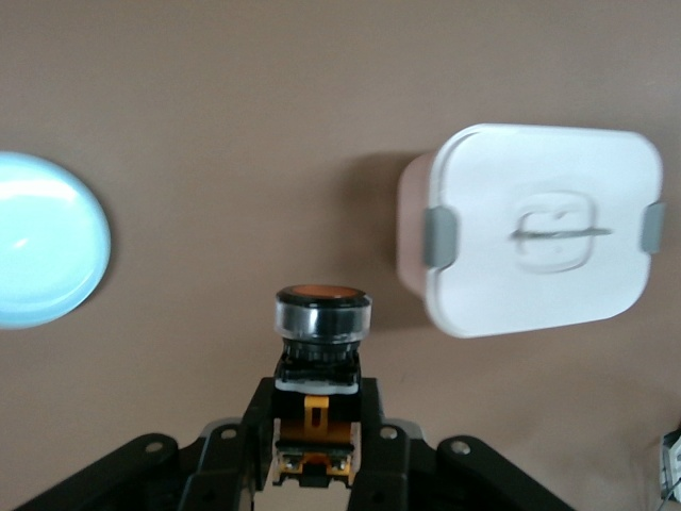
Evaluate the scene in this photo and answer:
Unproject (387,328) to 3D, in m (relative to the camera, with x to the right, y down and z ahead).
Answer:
(0.065, 0.101, 0.614)

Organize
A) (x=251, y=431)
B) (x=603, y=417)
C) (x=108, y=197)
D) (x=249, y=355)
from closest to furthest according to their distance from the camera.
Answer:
(x=251, y=431) < (x=108, y=197) < (x=249, y=355) < (x=603, y=417)

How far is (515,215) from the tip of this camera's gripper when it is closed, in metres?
0.381

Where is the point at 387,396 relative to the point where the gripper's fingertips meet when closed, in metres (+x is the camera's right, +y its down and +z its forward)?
(0.078, 0.148, 0.470)

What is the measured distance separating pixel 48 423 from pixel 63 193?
0.279m

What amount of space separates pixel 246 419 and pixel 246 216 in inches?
16.60

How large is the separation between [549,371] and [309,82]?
62.2 cm

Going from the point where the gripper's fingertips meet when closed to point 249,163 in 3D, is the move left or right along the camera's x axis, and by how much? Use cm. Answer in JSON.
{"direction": "left", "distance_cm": 10.8}

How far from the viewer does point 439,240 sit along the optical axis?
17.21 inches

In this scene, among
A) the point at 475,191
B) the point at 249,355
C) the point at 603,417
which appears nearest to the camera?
the point at 475,191

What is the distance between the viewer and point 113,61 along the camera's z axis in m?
0.453

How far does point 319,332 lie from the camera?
13.8 cm

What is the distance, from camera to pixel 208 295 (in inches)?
20.77

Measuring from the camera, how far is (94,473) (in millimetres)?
99

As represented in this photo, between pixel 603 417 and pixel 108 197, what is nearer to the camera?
pixel 108 197

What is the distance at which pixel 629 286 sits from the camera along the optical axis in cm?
54.0

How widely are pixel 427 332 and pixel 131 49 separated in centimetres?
53.5

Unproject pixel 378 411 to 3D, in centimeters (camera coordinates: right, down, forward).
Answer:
(1.1, 4.9, 13.4)

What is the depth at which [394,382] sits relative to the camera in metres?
0.634

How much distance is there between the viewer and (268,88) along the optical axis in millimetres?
506

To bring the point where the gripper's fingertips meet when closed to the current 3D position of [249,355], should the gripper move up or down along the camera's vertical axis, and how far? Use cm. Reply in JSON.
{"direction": "down", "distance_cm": 6.6}

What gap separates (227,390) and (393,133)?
415mm

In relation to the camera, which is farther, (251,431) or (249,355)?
(249,355)

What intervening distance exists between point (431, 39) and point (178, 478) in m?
0.597

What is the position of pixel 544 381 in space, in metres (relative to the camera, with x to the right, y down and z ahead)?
(0.355, 0.215, 0.727)

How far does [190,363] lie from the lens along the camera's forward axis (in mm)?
535

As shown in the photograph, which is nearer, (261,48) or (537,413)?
(261,48)
